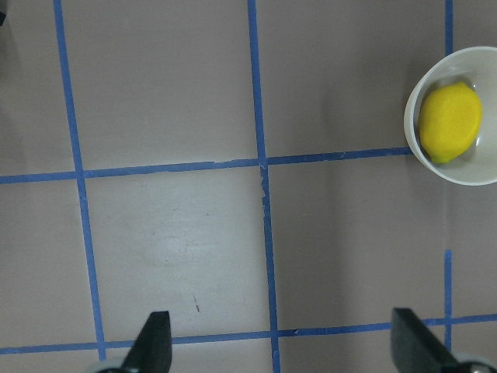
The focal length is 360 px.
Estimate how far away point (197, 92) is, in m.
0.458
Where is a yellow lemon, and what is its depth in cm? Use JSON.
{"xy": [451, 109], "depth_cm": 40.4}
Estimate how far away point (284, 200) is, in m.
0.476
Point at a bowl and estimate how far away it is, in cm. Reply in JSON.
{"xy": [471, 66], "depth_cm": 42.0}
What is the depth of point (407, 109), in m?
0.419
